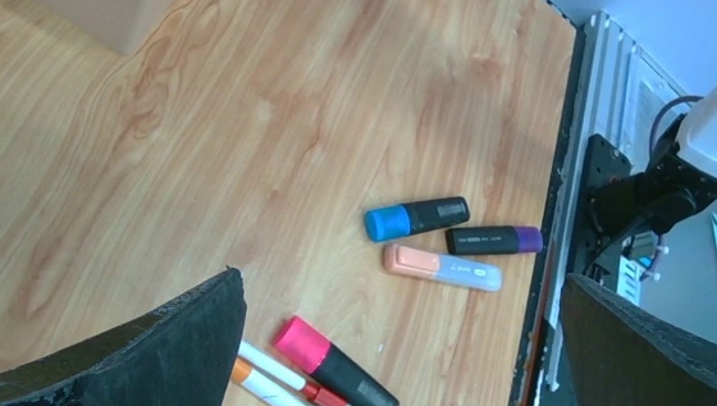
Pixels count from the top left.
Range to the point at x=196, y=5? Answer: Close to 43 cm.
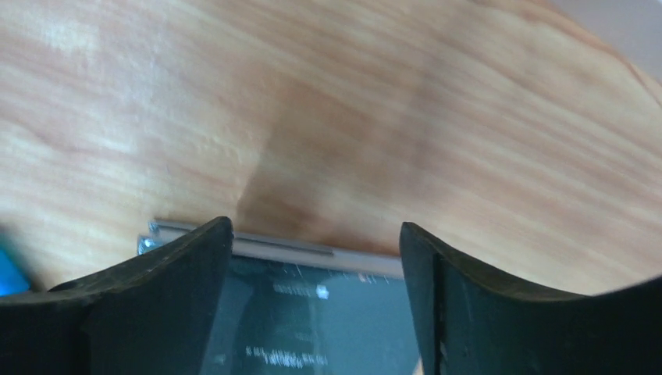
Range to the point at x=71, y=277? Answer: Close to 17 cm.
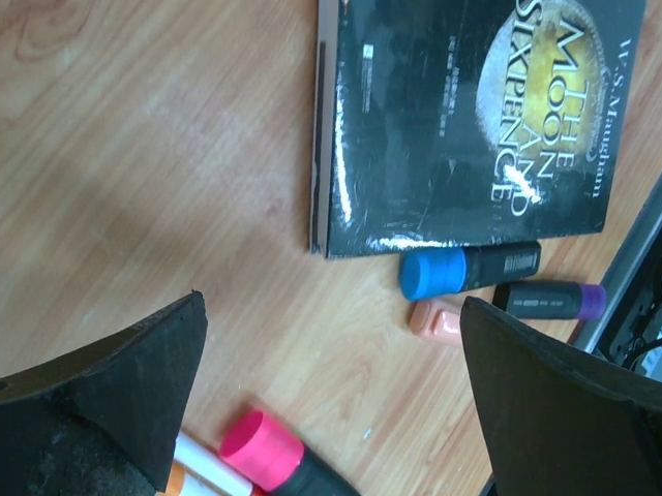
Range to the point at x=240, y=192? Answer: Close to 18 cm.
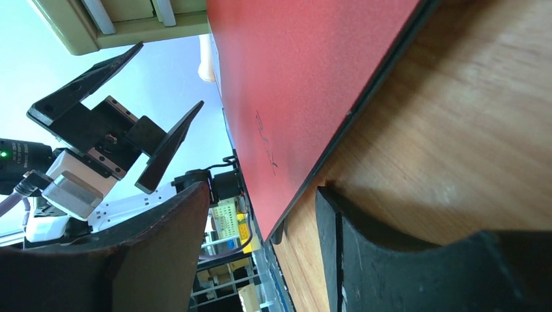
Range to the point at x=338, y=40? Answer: Close to 7 cm.
